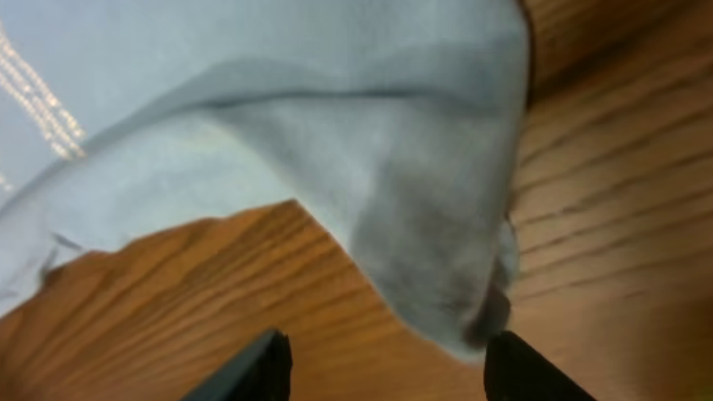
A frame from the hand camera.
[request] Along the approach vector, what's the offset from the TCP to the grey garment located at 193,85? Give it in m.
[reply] Around 0.081 m forward.
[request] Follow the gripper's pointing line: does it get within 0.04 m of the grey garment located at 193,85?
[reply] no
